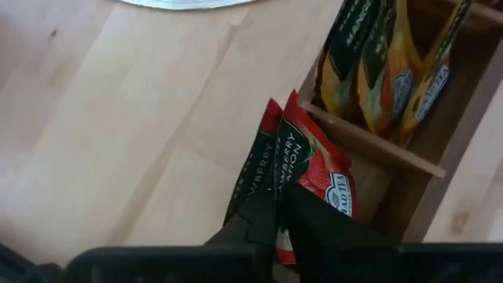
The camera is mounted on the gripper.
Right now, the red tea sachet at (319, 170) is 0.020 m from the gripper tips.
